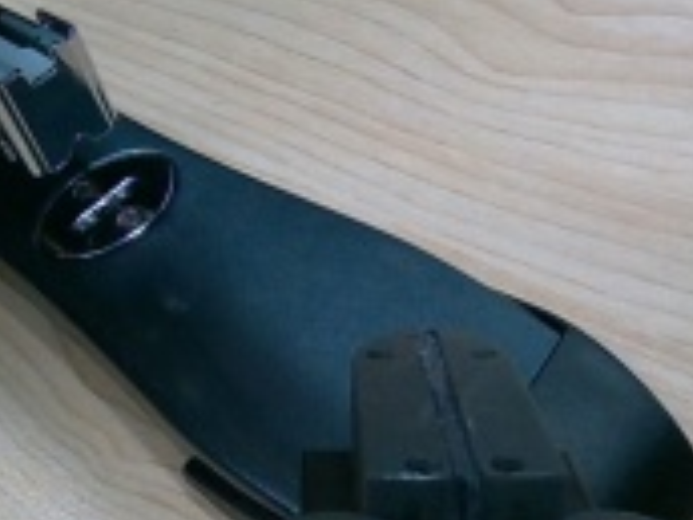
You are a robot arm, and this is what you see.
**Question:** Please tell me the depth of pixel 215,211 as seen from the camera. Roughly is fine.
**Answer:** 15 cm

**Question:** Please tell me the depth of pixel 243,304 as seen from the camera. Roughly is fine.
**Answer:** 14 cm

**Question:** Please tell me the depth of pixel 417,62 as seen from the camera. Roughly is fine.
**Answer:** 20 cm

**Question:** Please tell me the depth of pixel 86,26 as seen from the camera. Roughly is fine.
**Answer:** 24 cm

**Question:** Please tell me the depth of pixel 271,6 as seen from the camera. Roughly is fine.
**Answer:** 23 cm

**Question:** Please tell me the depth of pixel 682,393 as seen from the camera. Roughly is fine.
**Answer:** 13 cm

